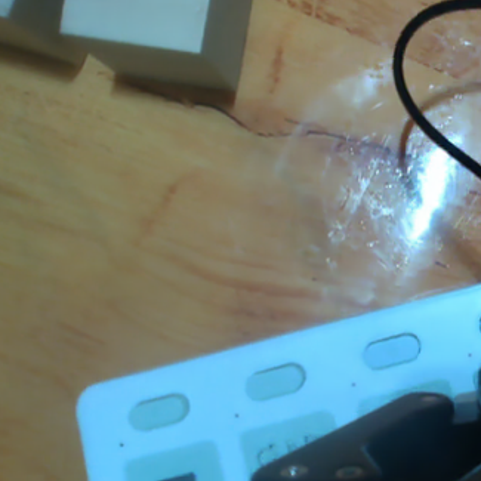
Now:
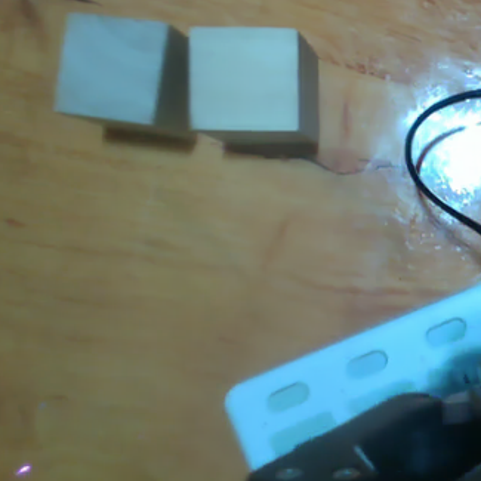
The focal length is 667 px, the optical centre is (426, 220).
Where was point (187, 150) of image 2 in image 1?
[67, 76]
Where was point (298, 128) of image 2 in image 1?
[200, 50]
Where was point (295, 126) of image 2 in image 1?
[197, 47]
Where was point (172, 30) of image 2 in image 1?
out of view
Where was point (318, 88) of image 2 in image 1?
[248, 24]
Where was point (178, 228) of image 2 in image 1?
[36, 174]
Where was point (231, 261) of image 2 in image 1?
[98, 226]
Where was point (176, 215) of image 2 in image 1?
[37, 157]
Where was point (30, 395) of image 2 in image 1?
out of view
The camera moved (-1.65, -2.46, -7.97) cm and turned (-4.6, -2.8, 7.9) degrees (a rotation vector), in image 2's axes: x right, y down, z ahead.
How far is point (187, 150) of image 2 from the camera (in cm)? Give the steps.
Match in image 1: (67, 76)
Lens distortion: small
Corrected for the turn = (67, 76) rotated by (4.6, 2.8, -7.9) degrees = (82, 72)
Disparity in x = 82 - 187 = -105 px
Pixels from centre = 82 - 426 = -344 px
Depth = (focal length * move right - pixels from centre * move ahead) / disparity = (667 * (-1.65) - (-344) * (-7.97)) / (-105) = (-1100.55 - 2741.68) / (-105) = -3842.23 / (-105) = 36.6 cm
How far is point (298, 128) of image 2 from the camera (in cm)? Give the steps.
Match in image 1: (200, 50)
Lens distortion: small
Corrected for the turn = (200, 50) rotated by (4.6, 2.8, -7.9) degrees = (206, 26)
Disparity in y = 26 - 128 = -102 px
Pixels from centre = 26 - 220 = -194 px
Depth = (focal length * move down - pixels from centre * move ahead) / disparity = (667 * (-2.46) - (-194) * (-7.97)) / (-102) = (-1640.82 - 1546.18) / (-102) = -3187 / (-102) = 31.2 cm
